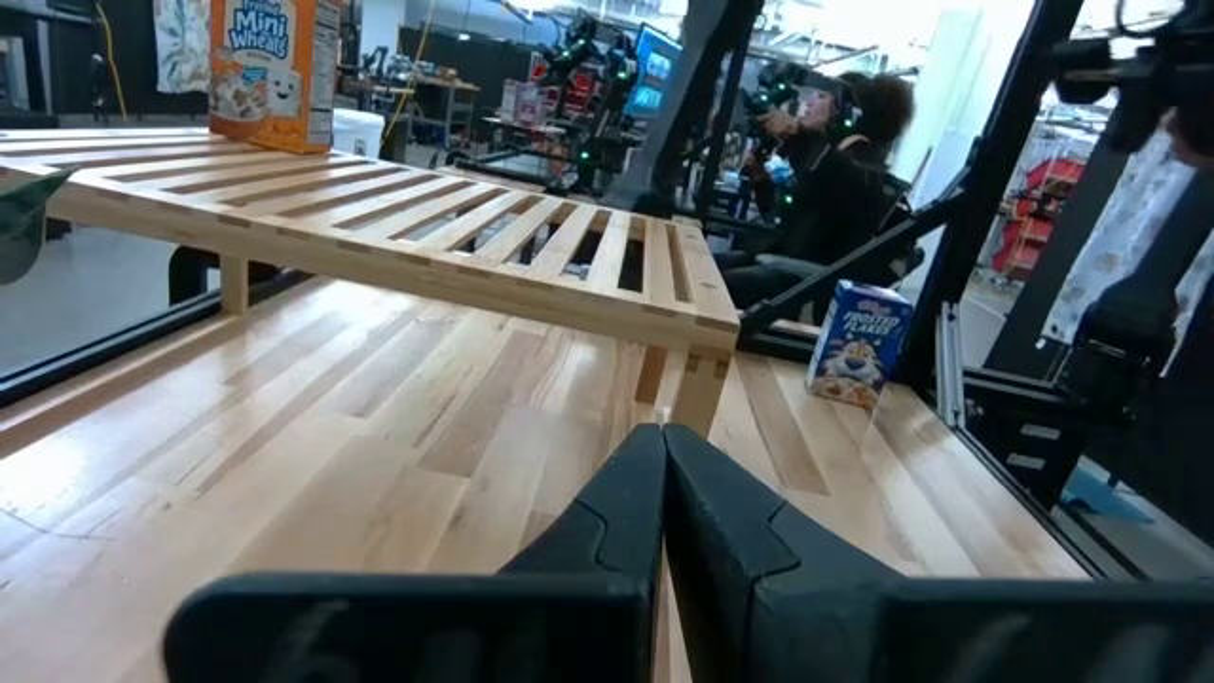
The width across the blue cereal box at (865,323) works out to 8 cm.
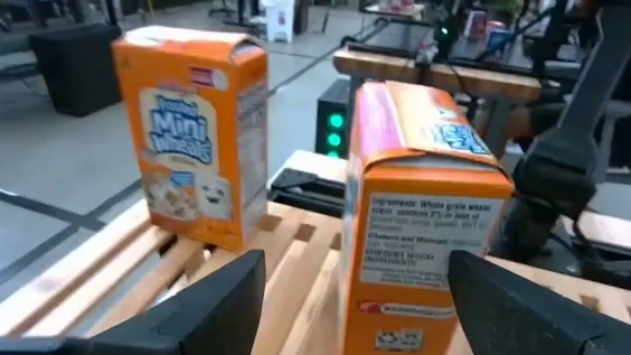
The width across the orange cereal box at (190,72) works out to 8 cm.
